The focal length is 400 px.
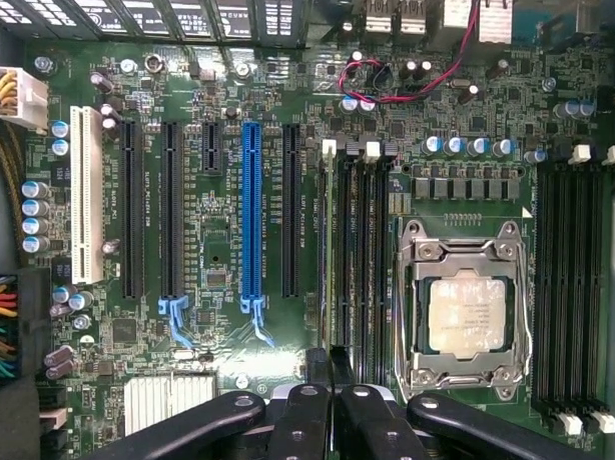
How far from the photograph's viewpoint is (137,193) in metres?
0.20

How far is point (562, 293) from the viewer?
8.75 inches

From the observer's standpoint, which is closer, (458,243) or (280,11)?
(280,11)

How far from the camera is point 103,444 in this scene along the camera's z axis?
0.20 m

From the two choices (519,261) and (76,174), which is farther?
(519,261)

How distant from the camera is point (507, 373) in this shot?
8.55 inches

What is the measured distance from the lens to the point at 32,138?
0.655 feet

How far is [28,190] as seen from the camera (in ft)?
0.63

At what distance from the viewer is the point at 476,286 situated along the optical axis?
0.702ft

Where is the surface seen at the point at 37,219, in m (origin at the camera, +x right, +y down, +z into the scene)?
(-0.133, -0.005, 0.194)

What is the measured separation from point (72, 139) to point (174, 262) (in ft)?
0.25

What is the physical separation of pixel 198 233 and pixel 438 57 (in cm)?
16.1

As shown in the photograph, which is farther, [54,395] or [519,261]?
[519,261]

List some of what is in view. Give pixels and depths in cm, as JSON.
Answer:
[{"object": "ram", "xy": [329, 246], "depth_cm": 21.1}, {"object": "CPU socket", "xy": [469, 312], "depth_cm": 21.3}]

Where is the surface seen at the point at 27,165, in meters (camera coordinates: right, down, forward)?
(-0.142, -0.033, 0.200)

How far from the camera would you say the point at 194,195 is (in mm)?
207

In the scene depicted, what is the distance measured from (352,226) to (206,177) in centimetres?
8.1

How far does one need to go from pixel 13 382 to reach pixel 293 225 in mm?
145
